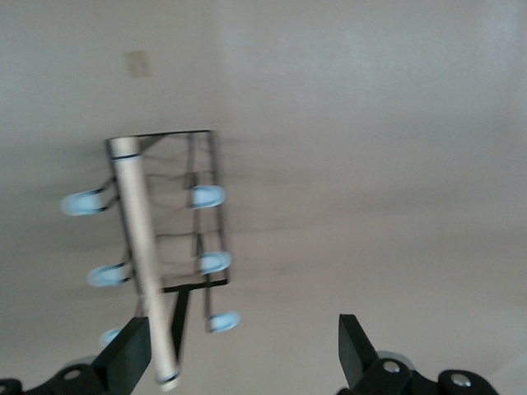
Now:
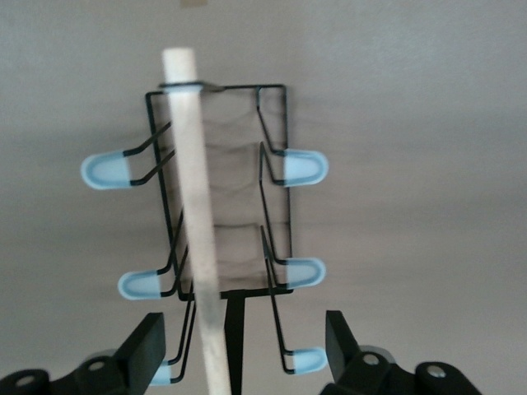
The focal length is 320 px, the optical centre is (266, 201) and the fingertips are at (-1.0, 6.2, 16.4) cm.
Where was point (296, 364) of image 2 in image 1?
[214, 325]
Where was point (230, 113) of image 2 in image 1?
[172, 150]
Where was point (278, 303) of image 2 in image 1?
[213, 291]
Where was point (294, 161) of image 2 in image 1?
[202, 193]
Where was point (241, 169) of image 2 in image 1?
[182, 191]
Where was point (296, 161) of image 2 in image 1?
[204, 193]
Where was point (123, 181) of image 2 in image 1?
[92, 209]
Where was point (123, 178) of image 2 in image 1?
[91, 207]
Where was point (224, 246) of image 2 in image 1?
[173, 250]
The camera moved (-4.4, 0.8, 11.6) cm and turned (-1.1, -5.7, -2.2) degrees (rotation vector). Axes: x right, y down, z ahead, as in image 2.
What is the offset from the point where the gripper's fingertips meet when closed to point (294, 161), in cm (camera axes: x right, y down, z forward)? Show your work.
In image 1: (202, 193)
Lens distortion: small
Corrected for the turn = (202, 193) rotated by (1.1, 5.7, 2.2) degrees = (235, 185)
Disparity in x = 235 - 294 = -59 px
Pixels from centre = 235 - 266 = -31 px
Depth = (focal length * move right - pixels from centre * move ahead) / disparity = (320 * (-4.4) - (-31) * 11.6) / (-59) = (-1408 - (-359.6)) / (-59) = -1048.4 / (-59) = 17.8 cm
Right of the camera = (x - centre x) * depth / focal length = (294 - 266) * 17.8 / 320 = 1.6 cm
Down from the camera = (y - centre y) * depth / focal length = (161 - 201) * 17.8 / 320 = -2.2 cm
From the fingertips = (right, down, depth) - fingertips = (1.6, -2.2, 17.8) - (-1.0, 6.2, 16.4) = (2.6, -8.4, 1.4) cm
Is that point where the fingertips would close? no
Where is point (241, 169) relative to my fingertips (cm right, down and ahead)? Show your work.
In image 1: (182, 191)
Lens distortion: small
Corrected for the turn = (182, 191) rotated by (1.1, 5.7, 2.2) degrees = (216, 183)
Disparity in x = 216 - 241 = -25 px
Pixels from centre = 216 - 266 = -50 px
Depth = (focal length * move right - pixels from centre * move ahead) / disparity = (320 * (-4.4) - (-50) * 11.6) / (-25) = (-1408 - (-580)) / (-25) = -828 / (-25) = 33.1 cm
Right of the camera = (x - centre x) * depth / focal length = (241 - 266) * 33.1 / 320 = -2.6 cm
Down from the camera = (y - centre y) * depth / focal length = (169 - 201) * 33.1 / 320 = -3.3 cm
From the fingertips = (right, down, depth) - fingertips = (-2.6, -3.3, 33.1) - (-1.0, 6.2, 16.4) = (-1.6, -9.5, 16.7) cm
Is that point where the fingertips would close? no
